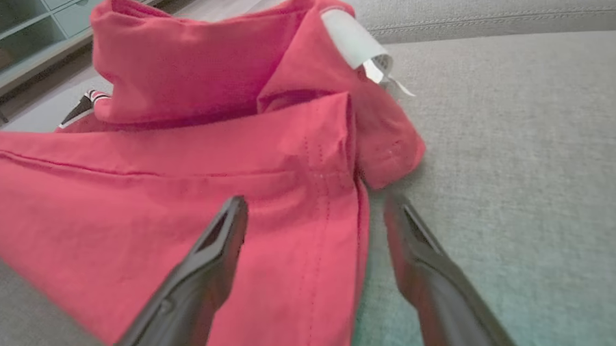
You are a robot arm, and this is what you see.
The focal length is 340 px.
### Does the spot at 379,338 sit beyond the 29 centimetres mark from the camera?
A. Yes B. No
B.

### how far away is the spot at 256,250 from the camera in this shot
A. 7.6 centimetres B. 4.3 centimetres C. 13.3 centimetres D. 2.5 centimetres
C.

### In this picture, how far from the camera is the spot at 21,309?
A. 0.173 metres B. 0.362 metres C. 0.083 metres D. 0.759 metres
A.

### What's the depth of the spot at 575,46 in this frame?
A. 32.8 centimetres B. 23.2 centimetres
B.

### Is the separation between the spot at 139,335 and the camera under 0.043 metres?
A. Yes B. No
B.

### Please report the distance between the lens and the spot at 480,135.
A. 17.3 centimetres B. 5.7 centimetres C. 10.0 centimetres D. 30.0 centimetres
A.

